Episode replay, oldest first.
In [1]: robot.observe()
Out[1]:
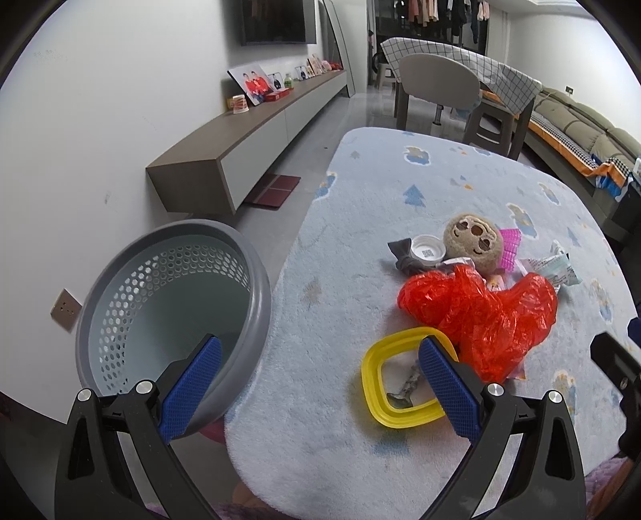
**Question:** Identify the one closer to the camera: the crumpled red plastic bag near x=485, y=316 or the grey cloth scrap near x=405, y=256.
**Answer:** the crumpled red plastic bag

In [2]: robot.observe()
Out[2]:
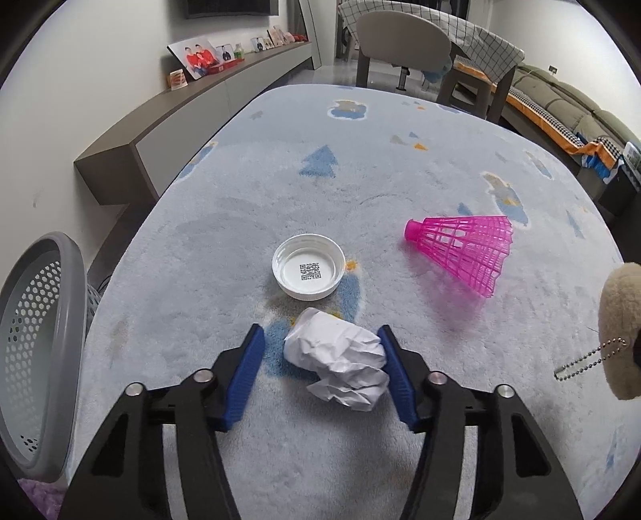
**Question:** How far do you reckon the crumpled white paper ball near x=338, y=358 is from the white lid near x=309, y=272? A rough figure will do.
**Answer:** approximately 6 cm

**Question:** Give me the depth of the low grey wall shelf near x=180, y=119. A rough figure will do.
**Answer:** approximately 55 cm

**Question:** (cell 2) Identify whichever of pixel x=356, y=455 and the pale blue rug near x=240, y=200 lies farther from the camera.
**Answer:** the pale blue rug near x=240, y=200

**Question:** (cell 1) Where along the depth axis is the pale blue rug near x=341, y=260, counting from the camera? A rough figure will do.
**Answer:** approximately 26 cm

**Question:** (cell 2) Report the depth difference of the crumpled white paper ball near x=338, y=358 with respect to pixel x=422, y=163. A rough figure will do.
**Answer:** approximately -12 cm

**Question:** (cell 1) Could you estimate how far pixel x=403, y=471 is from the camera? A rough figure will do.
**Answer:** approximately 13 cm

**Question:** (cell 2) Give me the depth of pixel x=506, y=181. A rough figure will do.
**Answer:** approximately 22 cm

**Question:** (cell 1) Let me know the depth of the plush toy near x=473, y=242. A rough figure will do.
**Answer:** approximately 22 cm

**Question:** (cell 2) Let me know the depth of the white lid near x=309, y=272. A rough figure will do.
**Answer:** approximately 14 cm

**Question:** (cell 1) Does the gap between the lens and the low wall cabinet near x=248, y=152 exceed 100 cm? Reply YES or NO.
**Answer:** NO

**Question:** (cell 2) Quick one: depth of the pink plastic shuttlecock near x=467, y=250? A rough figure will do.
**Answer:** approximately 12 cm

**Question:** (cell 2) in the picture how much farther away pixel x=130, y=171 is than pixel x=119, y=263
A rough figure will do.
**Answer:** approximately 31 cm

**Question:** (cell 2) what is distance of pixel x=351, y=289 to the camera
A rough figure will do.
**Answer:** approximately 14 cm

